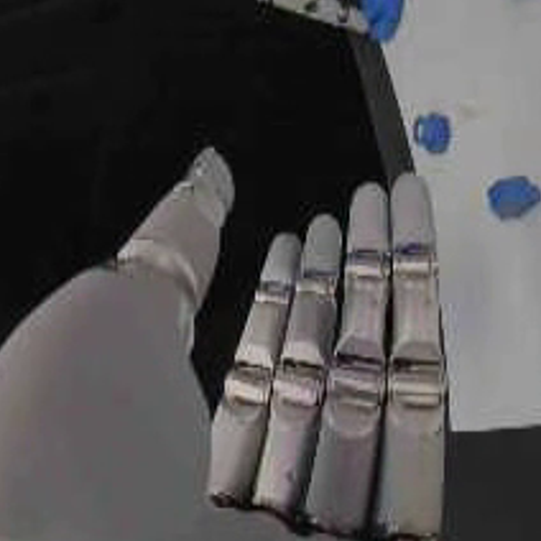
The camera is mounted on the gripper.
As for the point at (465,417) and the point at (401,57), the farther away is the point at (401,57).
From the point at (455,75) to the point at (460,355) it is 14.8 centimeters.
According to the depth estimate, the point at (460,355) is 21.8 centimeters from the camera.
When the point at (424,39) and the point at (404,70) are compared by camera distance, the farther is the point at (404,70).
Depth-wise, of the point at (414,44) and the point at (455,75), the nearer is the point at (455,75).
